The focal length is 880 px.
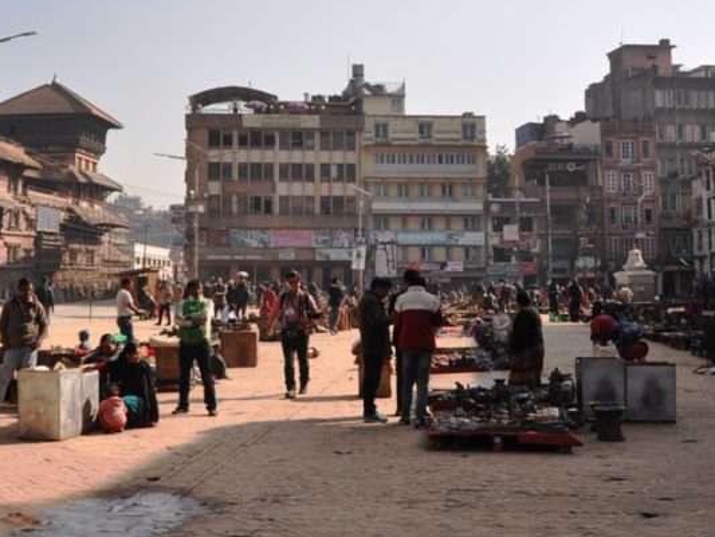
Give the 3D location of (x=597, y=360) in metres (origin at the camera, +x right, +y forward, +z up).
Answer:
(2.96, 11.56, -1.14)

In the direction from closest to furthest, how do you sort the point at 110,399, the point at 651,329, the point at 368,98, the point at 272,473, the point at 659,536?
the point at 659,536 < the point at 272,473 < the point at 110,399 < the point at 651,329 < the point at 368,98

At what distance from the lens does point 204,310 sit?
11829 mm

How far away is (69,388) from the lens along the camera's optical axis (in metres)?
10.00

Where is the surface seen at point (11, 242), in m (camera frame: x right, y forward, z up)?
(-21.98, 53.80, 1.62)

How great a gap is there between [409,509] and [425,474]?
54.4 inches

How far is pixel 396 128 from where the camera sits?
73.8m

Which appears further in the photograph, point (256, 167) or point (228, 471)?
point (256, 167)

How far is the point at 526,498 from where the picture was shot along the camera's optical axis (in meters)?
7.60

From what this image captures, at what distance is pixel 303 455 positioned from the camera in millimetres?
9346

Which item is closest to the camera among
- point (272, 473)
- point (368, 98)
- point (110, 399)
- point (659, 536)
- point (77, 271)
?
point (659, 536)

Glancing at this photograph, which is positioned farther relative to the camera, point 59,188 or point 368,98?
point 368,98

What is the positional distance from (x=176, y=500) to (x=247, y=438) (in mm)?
2989

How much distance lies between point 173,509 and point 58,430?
3329 mm

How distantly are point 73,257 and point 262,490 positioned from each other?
58390 millimetres

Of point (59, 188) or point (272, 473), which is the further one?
point (59, 188)

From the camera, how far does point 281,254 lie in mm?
68694

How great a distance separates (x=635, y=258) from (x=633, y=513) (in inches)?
1575

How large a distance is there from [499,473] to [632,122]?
241 ft

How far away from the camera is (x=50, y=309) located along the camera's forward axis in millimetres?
30053

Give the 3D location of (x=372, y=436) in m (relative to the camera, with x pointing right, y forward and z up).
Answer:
(0.15, 10.53, -1.97)

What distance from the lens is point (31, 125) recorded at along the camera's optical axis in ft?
217

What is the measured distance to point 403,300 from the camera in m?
11.2
